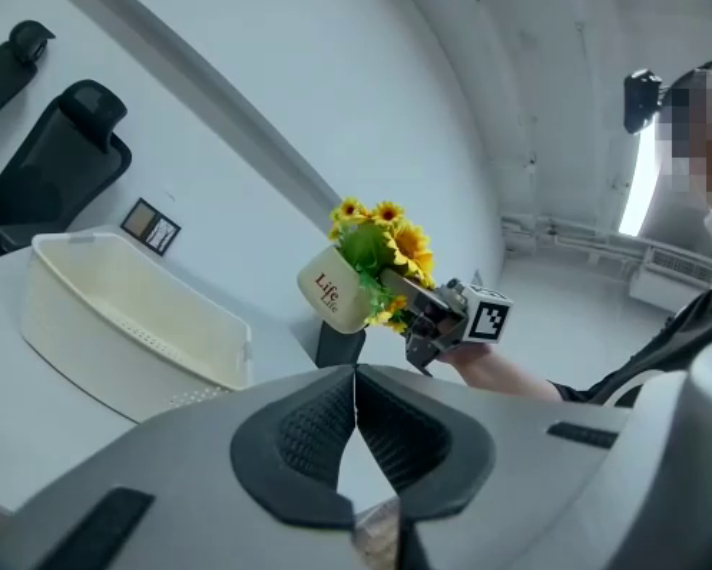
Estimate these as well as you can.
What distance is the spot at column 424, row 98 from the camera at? The depth is 108.7 centimeters.
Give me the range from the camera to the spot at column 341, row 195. Looks like 98.6 centimeters.
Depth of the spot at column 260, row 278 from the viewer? Around 103.5 centimeters.
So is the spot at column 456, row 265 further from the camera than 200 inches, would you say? No
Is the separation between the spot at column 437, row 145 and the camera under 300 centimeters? Yes
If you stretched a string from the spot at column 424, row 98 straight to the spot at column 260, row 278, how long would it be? Close to 152.5 centimeters.
